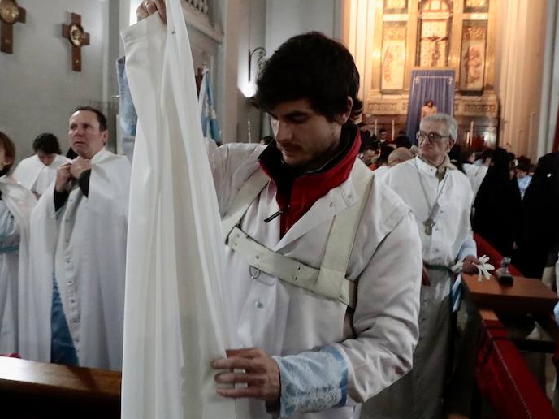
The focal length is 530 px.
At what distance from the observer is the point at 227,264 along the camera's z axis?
1358 mm

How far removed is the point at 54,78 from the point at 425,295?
4386 millimetres

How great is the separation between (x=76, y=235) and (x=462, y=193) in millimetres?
2343

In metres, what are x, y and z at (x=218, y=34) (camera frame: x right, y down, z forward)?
(-1.08, -3.16, 9.70)

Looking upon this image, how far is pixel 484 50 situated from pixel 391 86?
295 centimetres

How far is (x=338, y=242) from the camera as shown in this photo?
1.23m

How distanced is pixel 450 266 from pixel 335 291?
7.38ft

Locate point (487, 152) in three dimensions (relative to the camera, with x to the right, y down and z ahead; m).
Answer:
(4.40, -1.20, 11.10)

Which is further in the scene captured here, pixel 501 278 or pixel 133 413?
pixel 501 278

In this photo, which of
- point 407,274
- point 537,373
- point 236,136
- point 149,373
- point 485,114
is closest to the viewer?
point 149,373

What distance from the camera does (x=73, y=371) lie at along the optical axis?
6.00ft

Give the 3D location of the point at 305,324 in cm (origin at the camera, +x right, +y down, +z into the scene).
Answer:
(6, 27, 124)

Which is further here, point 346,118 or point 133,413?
point 346,118

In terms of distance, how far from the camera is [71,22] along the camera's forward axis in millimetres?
5725

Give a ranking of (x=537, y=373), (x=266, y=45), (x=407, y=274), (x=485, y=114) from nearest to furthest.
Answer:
(x=407, y=274)
(x=537, y=373)
(x=266, y=45)
(x=485, y=114)

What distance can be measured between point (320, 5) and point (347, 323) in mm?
12406

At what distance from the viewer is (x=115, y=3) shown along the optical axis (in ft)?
21.0

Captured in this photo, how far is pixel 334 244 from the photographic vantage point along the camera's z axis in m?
1.23

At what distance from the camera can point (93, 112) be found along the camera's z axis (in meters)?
3.12

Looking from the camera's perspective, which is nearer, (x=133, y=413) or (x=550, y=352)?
(x=133, y=413)

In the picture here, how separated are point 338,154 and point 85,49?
552 cm

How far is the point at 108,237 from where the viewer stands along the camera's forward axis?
2.96 meters

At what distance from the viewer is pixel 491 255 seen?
3.82 meters
